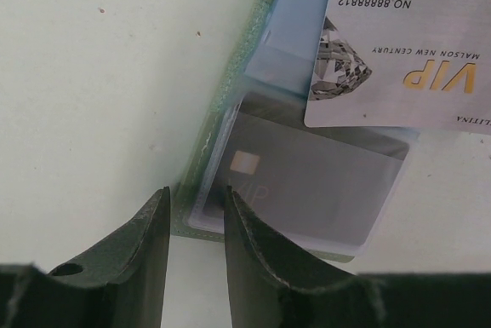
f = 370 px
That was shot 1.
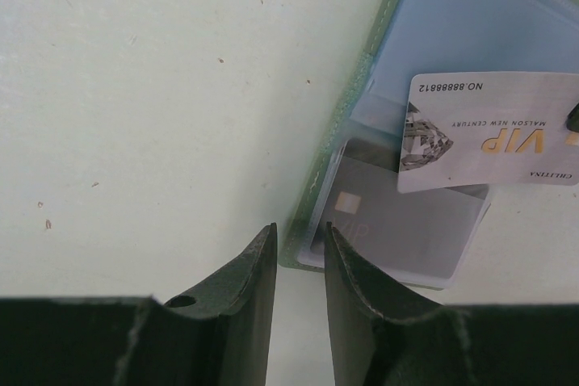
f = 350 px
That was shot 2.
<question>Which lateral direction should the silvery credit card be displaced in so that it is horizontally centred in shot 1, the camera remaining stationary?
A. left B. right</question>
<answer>A</answer>
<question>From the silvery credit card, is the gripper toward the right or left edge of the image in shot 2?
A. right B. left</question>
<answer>B</answer>
